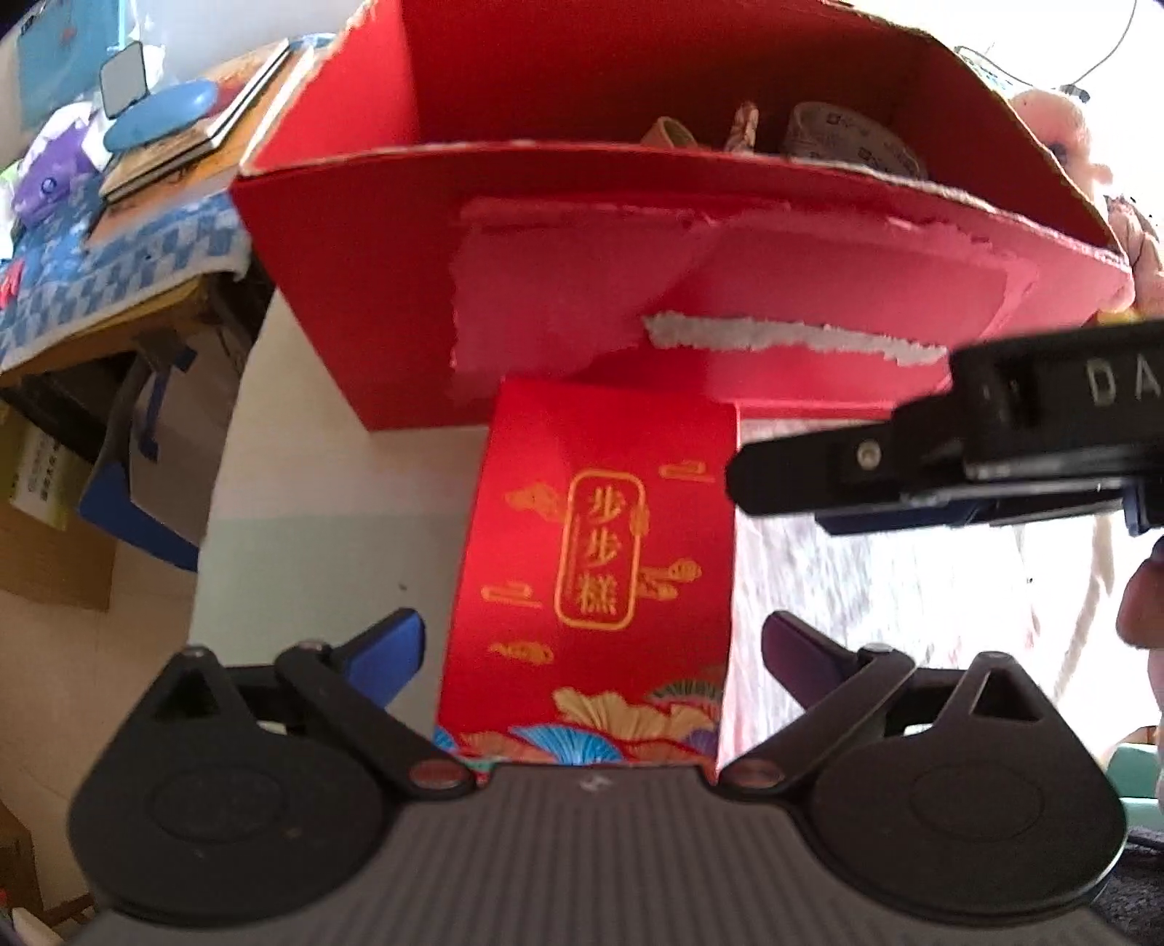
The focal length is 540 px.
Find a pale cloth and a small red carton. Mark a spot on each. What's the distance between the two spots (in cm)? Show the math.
Pale cloth: pixel (874, 581), depth ~ 19.8 cm
Small red carton: pixel (604, 567), depth ~ 15.3 cm
Offset across the image ~ 11.1 cm
Depth offset = 19.8 - 15.3 = 4.5 cm
Total distance = sqrt(offset across the image**2 + depth offset**2) = sqrt(11.1**2 + 4.5**2) = 12.0 cm
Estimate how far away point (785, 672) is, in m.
0.123
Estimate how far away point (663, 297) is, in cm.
14.6
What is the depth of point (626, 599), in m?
0.150
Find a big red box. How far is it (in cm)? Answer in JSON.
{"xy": [583, 218], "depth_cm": 11.8}
